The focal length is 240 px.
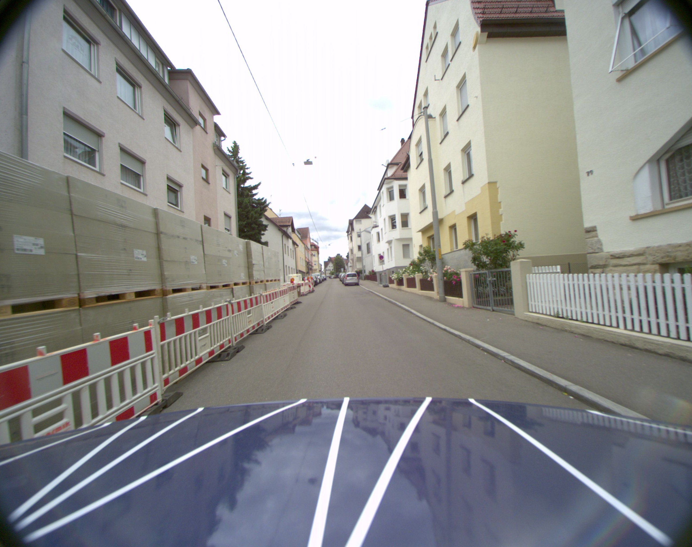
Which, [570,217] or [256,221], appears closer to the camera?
[570,217]

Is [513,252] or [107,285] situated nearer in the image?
[107,285]

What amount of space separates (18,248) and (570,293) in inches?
302

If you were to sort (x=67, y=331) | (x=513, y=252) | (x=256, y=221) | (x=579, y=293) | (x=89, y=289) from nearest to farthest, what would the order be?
(x=67, y=331), (x=89, y=289), (x=579, y=293), (x=513, y=252), (x=256, y=221)

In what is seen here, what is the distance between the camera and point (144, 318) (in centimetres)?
335

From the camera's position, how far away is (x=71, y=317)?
2.42m

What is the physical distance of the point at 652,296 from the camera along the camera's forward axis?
141 inches

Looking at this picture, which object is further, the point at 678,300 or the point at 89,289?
the point at 678,300

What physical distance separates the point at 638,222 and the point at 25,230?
9478mm

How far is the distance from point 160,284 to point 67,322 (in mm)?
1340

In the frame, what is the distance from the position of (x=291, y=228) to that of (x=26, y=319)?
37.4 m

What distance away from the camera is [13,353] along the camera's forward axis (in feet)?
6.49

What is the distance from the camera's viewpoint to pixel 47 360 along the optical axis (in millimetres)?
2206

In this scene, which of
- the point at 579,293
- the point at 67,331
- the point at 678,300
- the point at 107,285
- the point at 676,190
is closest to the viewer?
the point at 67,331

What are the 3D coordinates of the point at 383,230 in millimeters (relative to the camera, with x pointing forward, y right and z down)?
(31795, 4735, -6001)

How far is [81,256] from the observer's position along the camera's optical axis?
257 centimetres

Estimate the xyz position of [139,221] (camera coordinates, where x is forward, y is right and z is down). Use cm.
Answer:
(342, -292, -77)

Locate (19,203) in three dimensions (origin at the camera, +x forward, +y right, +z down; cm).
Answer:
(209, -282, -62)

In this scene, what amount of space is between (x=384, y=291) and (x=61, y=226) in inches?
680

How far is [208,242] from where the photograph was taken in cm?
510

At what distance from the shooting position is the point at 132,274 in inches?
127

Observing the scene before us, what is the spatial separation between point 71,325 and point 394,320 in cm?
748

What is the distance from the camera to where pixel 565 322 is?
4.93 meters
